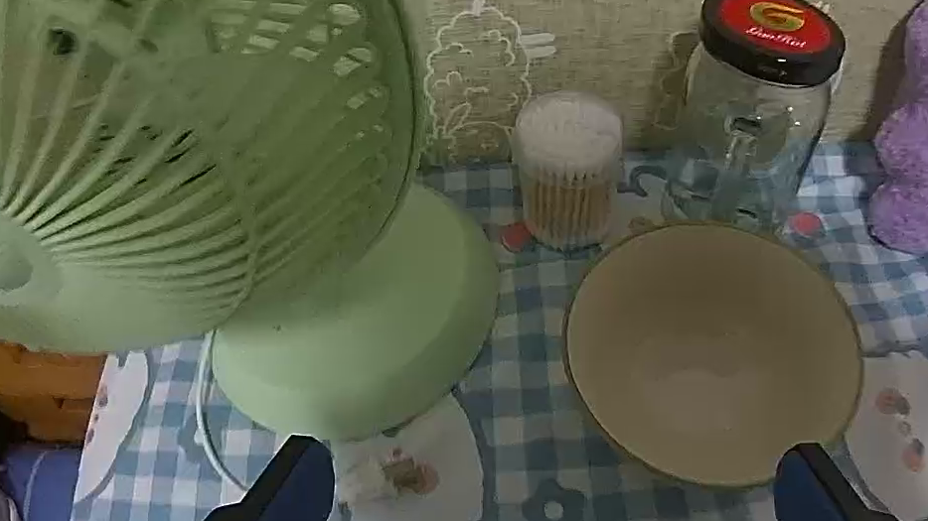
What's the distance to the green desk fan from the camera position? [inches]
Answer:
3
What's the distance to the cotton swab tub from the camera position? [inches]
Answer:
12
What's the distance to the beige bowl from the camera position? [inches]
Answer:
11
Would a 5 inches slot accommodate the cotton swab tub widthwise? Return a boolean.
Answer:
True
